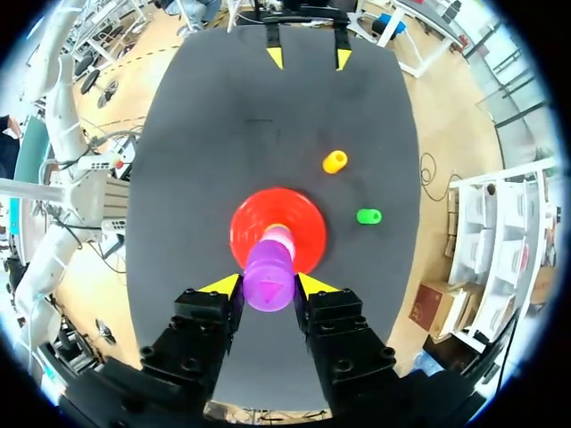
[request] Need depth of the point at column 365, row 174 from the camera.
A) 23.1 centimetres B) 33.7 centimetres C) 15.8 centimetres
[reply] B) 33.7 centimetres
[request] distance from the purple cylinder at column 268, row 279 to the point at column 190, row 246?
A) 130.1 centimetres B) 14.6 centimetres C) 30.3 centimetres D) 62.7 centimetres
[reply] C) 30.3 centimetres
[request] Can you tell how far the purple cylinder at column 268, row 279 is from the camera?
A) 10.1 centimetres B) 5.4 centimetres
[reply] A) 10.1 centimetres
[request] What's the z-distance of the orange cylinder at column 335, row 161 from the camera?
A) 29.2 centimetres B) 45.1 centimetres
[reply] A) 29.2 centimetres
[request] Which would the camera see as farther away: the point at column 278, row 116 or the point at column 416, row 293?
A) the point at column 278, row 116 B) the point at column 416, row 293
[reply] B) the point at column 416, row 293
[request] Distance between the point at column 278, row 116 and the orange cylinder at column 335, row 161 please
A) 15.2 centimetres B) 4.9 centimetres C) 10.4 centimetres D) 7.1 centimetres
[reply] A) 15.2 centimetres
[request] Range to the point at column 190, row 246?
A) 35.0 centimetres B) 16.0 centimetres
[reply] A) 35.0 centimetres
